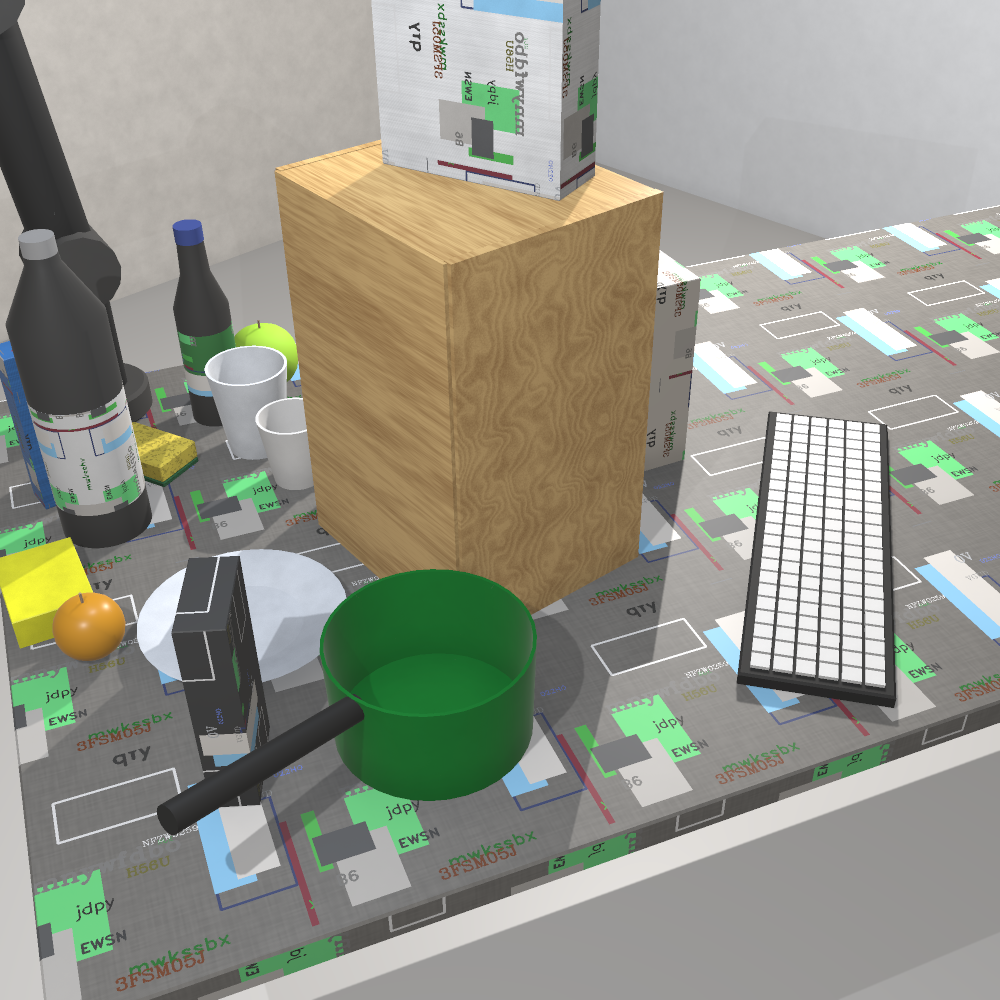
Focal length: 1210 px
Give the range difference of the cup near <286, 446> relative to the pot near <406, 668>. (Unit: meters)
0.2

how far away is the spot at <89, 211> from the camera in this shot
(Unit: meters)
3.5

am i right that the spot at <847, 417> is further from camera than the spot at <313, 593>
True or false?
true

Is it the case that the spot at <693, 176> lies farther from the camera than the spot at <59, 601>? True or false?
true

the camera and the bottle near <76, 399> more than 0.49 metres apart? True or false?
true

